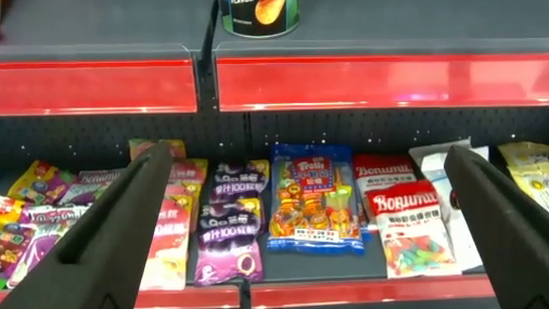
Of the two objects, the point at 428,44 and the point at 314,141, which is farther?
the point at 314,141

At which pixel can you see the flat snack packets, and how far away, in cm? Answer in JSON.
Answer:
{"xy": [310, 197], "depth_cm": 62.1}

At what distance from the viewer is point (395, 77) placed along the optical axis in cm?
26.4

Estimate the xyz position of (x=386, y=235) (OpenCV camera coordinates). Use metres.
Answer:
(0.190, 0.138, 0.584)

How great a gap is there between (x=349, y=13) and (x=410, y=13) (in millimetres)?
52

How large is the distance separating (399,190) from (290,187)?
19.7 cm

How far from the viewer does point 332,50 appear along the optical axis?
26.2cm

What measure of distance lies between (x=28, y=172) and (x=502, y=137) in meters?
0.98

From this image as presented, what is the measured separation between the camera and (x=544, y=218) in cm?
8.7

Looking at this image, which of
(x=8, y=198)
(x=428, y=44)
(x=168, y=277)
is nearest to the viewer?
(x=428, y=44)

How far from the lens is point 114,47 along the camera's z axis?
26.4 centimetres

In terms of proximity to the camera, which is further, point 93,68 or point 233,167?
point 233,167

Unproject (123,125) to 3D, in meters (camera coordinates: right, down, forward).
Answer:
(-0.295, -0.056, 0.700)

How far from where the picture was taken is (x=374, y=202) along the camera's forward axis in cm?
61.2

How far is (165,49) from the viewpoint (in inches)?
10.35

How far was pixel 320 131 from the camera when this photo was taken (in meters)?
0.71

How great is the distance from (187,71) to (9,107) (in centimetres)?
14.3

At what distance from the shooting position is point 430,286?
1.834 feet
